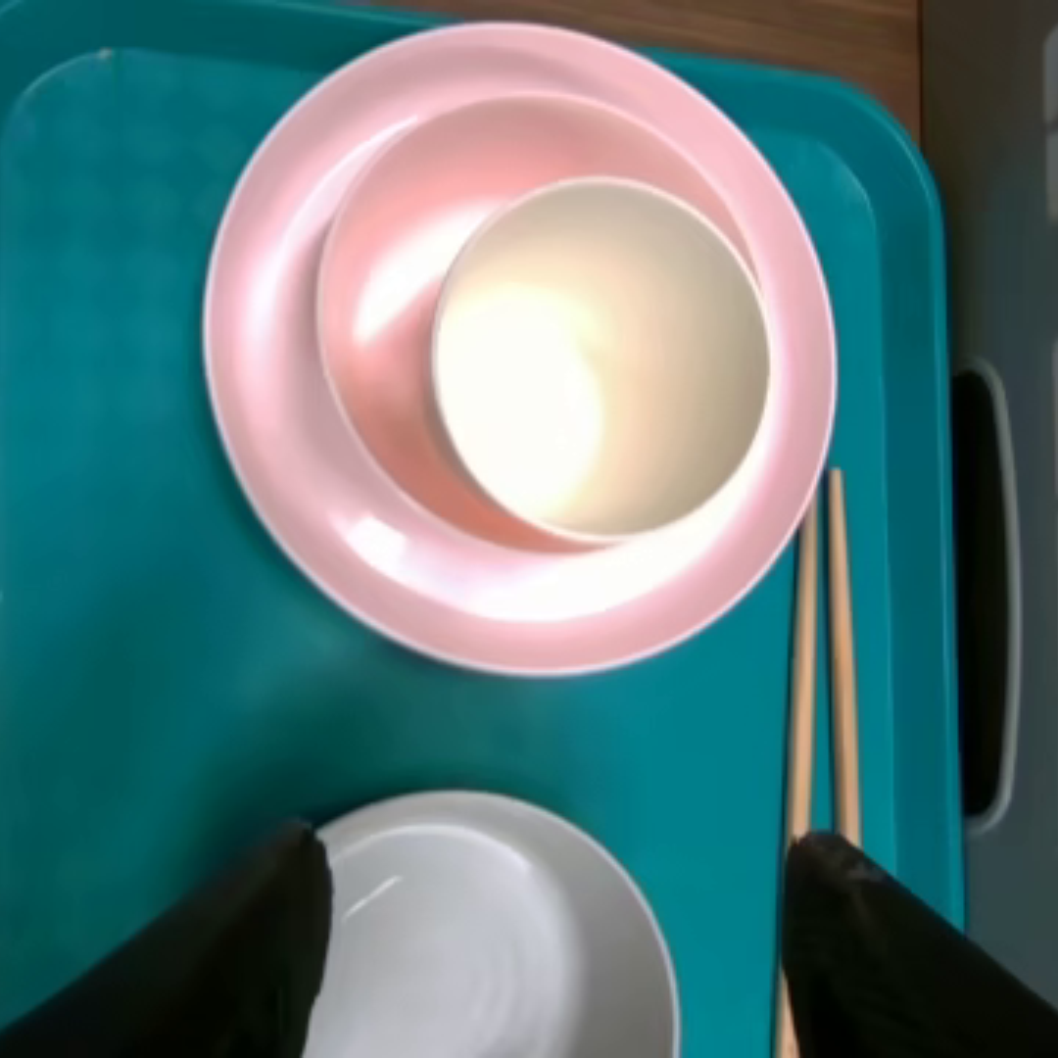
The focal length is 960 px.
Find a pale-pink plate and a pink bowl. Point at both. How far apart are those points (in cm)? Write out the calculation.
Pale-pink plate: pixel (495, 606), depth ≈ 27.2 cm
Pink bowl: pixel (509, 145), depth ≈ 25.0 cm
Difference across the image ≈ 12.3 cm
Depth difference = 27.2 - 25.0 = 2.2 cm
Total distance = √(difference across the image² + depth difference²) = √(12.3² + 2.2²) = 12.5 cm
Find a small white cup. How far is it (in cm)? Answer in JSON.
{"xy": [595, 468], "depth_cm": 28.1}
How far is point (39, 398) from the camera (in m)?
0.251
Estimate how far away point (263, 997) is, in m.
0.077
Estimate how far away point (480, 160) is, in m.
0.250
